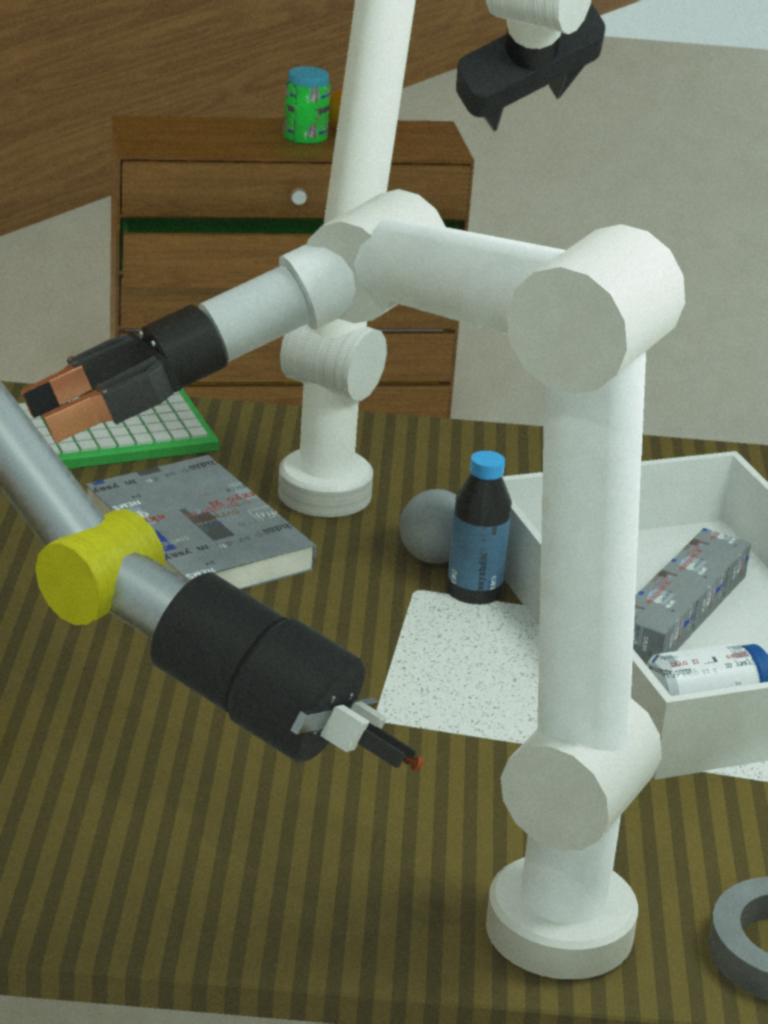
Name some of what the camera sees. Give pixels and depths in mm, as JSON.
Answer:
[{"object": "box", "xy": [687, 592], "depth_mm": 1947}, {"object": "book", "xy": [209, 522], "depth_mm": 2026}]

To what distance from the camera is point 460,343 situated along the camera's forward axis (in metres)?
4.28

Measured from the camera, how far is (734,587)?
2031 millimetres

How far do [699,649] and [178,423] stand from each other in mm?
649

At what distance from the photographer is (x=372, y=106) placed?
6.399 feet

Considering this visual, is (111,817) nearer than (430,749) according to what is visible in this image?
Yes

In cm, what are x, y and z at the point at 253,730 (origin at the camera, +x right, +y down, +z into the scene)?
(-8.6, 14.3, 143.8)

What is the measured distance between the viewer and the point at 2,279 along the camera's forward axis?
4.40m

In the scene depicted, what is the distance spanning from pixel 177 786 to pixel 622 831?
349mm

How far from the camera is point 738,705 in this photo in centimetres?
175.6

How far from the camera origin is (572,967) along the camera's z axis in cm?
153.6

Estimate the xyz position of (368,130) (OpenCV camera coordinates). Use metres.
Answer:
(-0.014, -0.341, 1.958)

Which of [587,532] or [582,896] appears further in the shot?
[582,896]

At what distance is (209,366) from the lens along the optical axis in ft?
5.43

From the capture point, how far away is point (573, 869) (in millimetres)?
1522

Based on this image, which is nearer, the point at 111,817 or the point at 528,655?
the point at 111,817

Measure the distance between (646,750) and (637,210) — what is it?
3599 millimetres

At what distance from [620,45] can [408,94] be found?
0.81 metres
